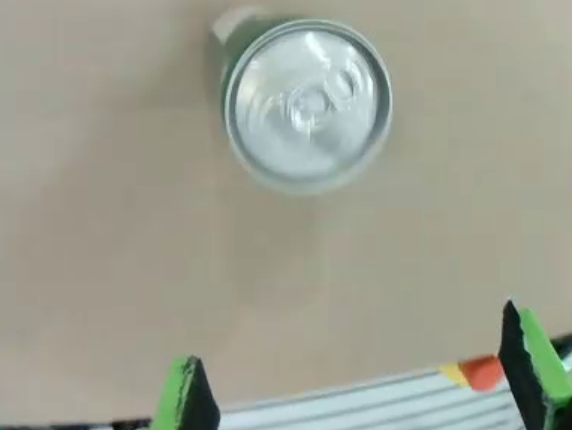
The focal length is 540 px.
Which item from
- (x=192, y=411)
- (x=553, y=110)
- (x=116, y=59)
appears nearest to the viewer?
(x=192, y=411)

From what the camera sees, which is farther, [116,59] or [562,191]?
[562,191]

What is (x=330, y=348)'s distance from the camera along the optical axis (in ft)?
1.178

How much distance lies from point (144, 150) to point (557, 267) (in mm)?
307

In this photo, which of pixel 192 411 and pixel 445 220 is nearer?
pixel 192 411

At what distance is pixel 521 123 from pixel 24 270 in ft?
1.044

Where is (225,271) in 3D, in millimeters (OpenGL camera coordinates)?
(-36, -34, -319)

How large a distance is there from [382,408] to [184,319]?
0.348 meters

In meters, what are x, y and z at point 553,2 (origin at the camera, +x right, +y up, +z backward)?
(0.165, 0.132, -0.292)

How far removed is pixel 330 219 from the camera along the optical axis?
0.320 meters

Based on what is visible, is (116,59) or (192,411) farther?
(116,59)

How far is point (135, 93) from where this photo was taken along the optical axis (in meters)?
0.269

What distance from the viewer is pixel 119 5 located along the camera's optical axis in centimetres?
24.9

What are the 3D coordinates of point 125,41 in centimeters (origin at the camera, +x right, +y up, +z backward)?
(-8.2, 8.6, -25.7)

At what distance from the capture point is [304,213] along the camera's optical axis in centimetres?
31.5

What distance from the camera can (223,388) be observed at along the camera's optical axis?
354 millimetres

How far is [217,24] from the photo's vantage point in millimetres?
263

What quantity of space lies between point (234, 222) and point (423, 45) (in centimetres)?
14.7

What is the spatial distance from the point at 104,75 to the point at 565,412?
0.250 m

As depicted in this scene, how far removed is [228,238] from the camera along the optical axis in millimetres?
312

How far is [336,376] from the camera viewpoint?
370 mm

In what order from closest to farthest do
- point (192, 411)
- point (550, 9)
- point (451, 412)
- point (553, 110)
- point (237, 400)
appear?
1. point (192, 411)
2. point (550, 9)
3. point (553, 110)
4. point (237, 400)
5. point (451, 412)

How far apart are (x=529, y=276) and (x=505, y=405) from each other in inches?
13.20
